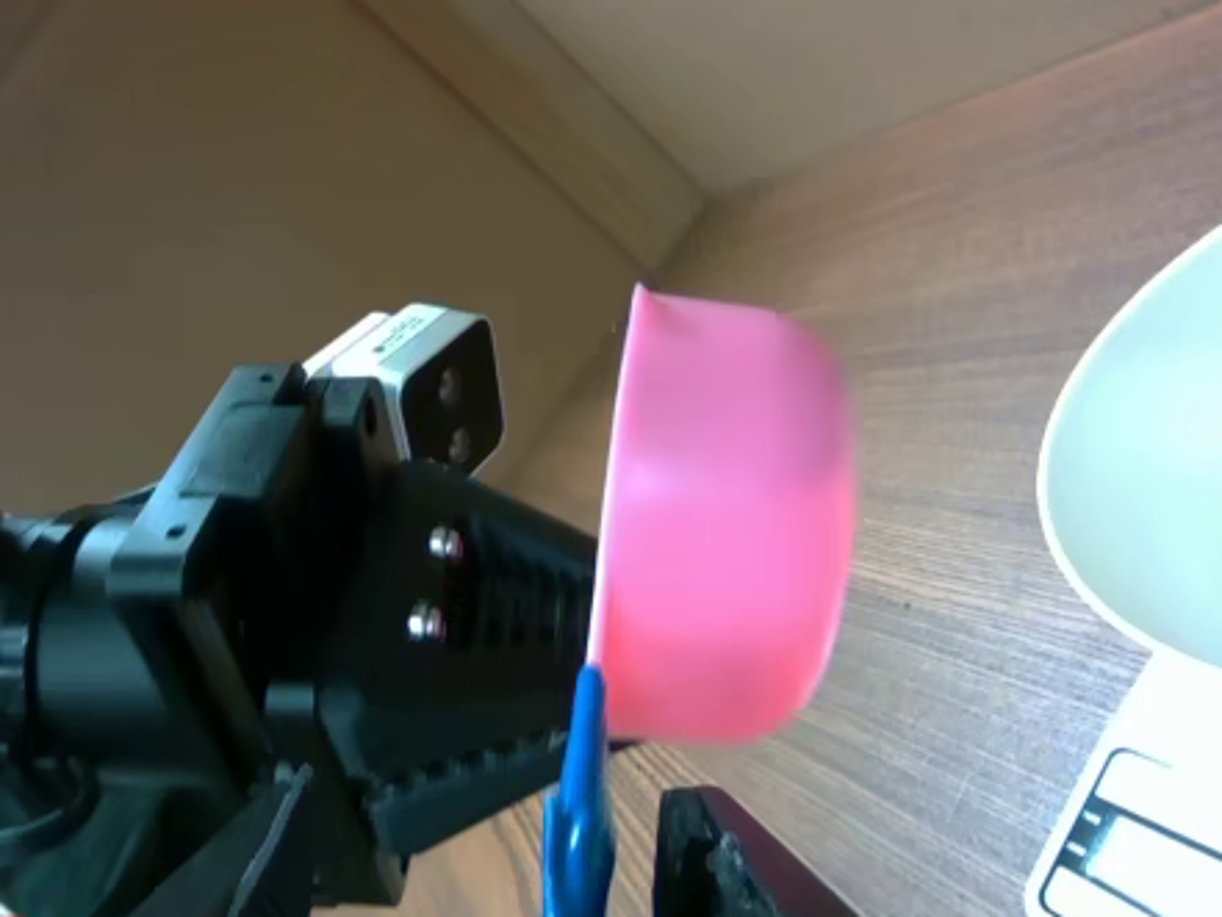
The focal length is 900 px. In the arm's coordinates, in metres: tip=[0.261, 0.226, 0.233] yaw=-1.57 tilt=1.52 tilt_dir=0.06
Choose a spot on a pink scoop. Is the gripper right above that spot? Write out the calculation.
Pink scoop: pixel (727, 500)
Spot straight below the gripper: (554, 860)
Gap right in the picture ≈ 0.033 m
Gap up in the picture ≈ 0.039 m
Picture right, in the arm's axes = (cos(yaw), sin(yaw)) = (cos(-1.57), sin(-1.57)) = (0.001, -1.000)
Picture up, in the arm's axes = (-sin(yaw), cos(yaw)) = (1.000, 0.001)
Move = gap right × picture right + gap up × picture up = 0.033 × (0.001, -1.000) + 0.039 × (1.000, 0.001) = (0.039, -0.033) m
Target = tip + move = (0.261, 0.226) + (0.039, -0.033) = (0.300, 0.193) m
Distance to move = √(0.039² + (-0.033)²) = 0.051 m
Lined up (within 0.02 m)? 0.051 ≥ 0.02, so no
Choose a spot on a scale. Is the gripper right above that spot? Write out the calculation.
Scale: pixel (1215, 885)
Spot straight below the gripper: (554, 860)
Gap right in the picture ≈ 0.028 m
Gap up in the picture ≈ 0.090 m (measured in the arm's xy plane; from this camera angle, the point appears below the landing spot)
Picture right, in the arm's axes = (cos(yaw), sin(yaw)) = (cos(-1.57), sin(-1.57)) = (0.001, -1.000)
Picture up, in the arm's axes = (-sin(yaw), cos(yaw)) = (1.000, 0.001)
Move = gap right × picture right + gap up × picture up = 0.028 × (0.001, -1.000) + 0.090 × (1.000, 0.001) = (0.090, -0.028) m
Target = tip + move = (0.261, 0.226) + (0.090, -0.028) = (0.351, 0.198) m
Distance to move = √(0.090² + (-0.028)²) = 0.094 m
Lined up (within 0.02 m)? 0.094 ≥ 0.02, so no
